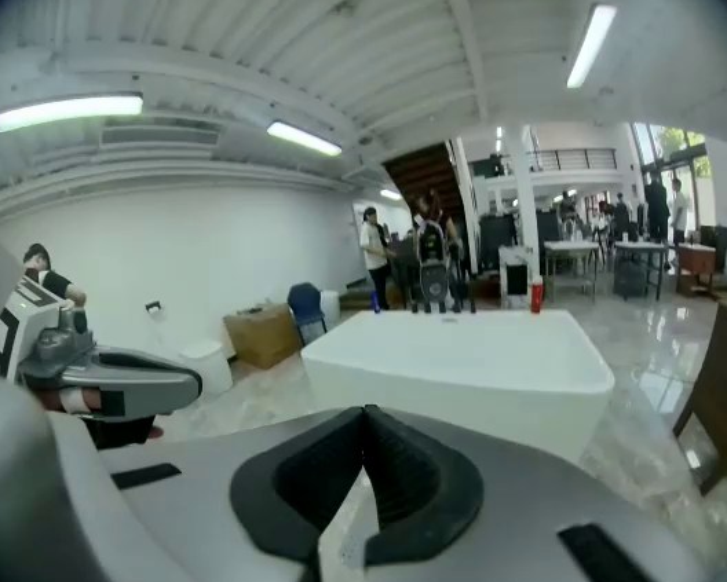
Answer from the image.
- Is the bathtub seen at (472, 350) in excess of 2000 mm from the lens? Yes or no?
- no
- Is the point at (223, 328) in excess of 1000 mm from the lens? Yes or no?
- yes
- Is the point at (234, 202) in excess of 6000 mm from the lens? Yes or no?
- no
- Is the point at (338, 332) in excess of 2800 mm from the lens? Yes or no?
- no
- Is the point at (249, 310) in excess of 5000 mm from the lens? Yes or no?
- no
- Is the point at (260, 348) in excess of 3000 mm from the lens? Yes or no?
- no
